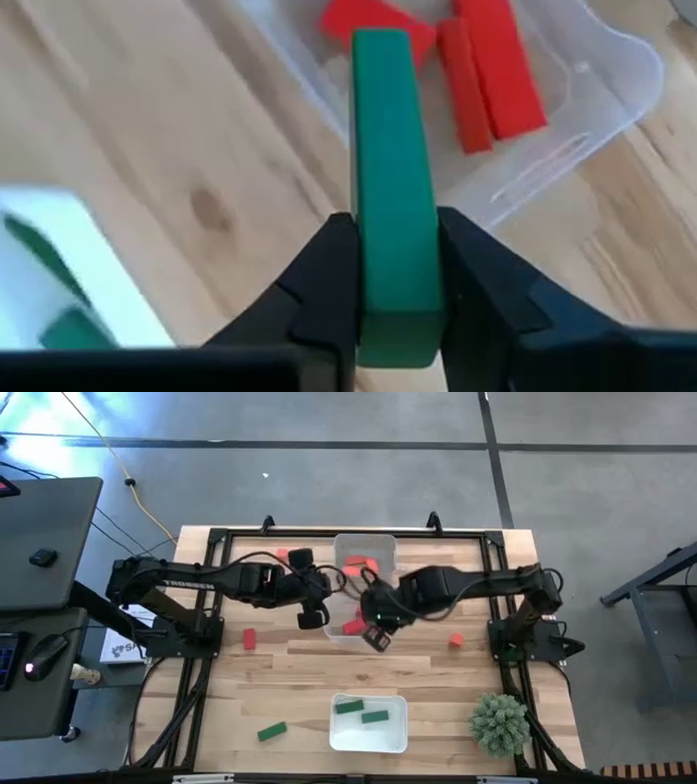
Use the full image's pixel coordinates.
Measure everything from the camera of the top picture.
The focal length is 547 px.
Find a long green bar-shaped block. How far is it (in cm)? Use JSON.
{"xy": [391, 174], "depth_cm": 10.2}
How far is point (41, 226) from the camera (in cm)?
28.0
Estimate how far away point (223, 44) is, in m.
0.34
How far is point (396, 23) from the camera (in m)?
0.30
